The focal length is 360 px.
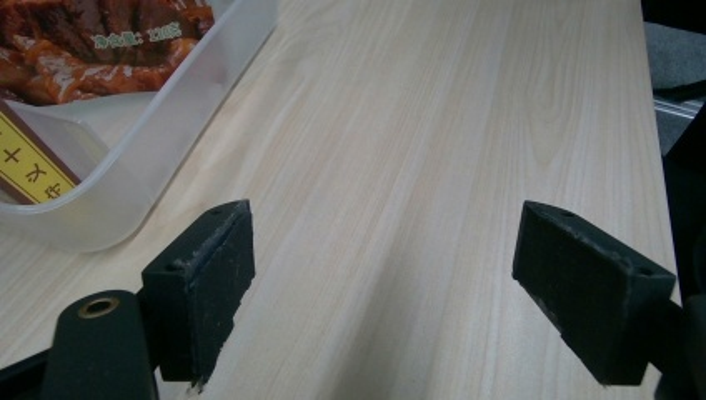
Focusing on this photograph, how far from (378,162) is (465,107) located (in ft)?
0.247

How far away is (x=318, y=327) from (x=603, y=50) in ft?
0.961

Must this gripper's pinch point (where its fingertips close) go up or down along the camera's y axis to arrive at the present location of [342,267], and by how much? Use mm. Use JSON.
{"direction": "down", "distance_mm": 25}

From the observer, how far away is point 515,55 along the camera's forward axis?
266 mm

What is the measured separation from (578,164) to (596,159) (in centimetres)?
1.4

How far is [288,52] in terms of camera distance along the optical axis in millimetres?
258

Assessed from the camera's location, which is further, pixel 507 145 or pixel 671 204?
pixel 671 204

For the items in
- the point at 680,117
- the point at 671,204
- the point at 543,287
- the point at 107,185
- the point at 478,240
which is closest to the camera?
the point at 543,287

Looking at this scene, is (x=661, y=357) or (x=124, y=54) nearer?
(x=661, y=357)

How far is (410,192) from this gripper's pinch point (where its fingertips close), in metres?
0.088

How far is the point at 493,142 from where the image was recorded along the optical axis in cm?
21.9

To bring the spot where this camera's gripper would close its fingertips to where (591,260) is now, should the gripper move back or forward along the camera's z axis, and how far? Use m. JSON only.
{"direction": "back", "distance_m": 0.040}

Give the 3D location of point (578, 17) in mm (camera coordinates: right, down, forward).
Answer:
(187, -152, 298)

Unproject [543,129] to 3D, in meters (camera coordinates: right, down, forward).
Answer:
(0.120, -0.045, 0.228)

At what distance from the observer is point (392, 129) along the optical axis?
0.222 meters

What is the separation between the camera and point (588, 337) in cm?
7.5

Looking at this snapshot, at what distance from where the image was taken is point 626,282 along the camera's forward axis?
0.066 m

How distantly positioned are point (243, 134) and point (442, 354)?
0.523 feet

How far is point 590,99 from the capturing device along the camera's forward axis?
0.803 feet

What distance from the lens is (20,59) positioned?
179 millimetres

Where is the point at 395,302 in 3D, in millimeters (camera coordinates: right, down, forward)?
(19, 46, 165)

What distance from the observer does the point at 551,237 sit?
85 millimetres

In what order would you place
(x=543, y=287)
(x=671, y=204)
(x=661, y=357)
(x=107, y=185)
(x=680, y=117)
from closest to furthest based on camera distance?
(x=661, y=357), (x=543, y=287), (x=107, y=185), (x=671, y=204), (x=680, y=117)

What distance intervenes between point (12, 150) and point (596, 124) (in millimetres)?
303

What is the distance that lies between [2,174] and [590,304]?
0.635 feet

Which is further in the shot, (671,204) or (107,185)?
(671,204)

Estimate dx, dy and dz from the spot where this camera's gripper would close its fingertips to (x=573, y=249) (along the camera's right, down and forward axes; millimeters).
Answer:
(38, 3, -35)
